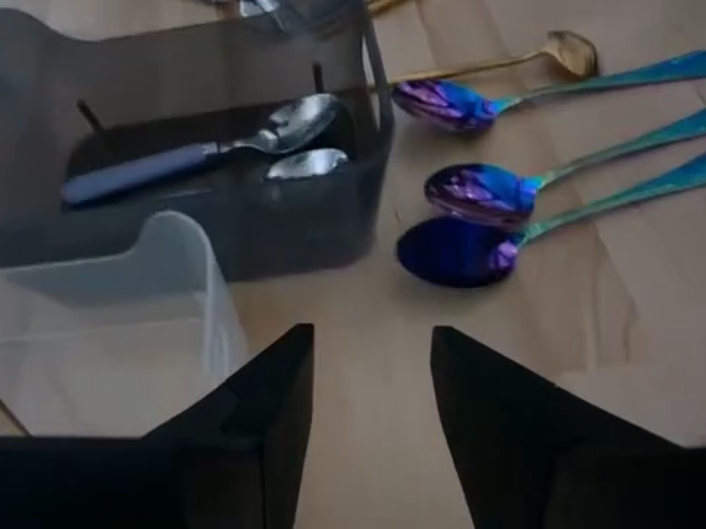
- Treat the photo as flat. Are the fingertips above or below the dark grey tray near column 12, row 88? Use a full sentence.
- The fingertips appear below the dark grey tray near column 12, row 88 in the photo.
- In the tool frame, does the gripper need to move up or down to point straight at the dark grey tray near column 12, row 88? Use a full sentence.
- For pointing at the dark grey tray near column 12, row 88, the required vertical shift in the gripper's own frame is up.
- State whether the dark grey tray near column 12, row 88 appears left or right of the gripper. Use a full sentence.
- From the hand's current position, the dark grey tray near column 12, row 88 is to the left.
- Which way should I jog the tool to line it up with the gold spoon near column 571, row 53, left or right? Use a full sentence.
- To grasp the gold spoon near column 571, row 53, the jaws have to slide right.
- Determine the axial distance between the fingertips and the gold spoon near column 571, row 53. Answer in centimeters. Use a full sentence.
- To be level with the gold spoon near column 571, row 53, the gripper must still advance 21.7 centimeters.
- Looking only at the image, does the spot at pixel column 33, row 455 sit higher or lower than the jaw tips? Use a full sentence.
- In the image, the spot at pixel column 33, row 455 appears lower than the jaw tips.
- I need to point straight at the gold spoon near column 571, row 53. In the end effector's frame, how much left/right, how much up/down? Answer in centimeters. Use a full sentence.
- In the gripper's own frame, pointing the fingers straight at the gold spoon near column 571, row 53 calls for a shift of 13.0 centimeters right and 8.0 centimeters up.
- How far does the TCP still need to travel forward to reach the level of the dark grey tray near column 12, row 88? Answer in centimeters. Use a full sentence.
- Along the tool axis, the dark grey tray near column 12, row 88 sits beyond the tool tip by 16.8 centimeters.
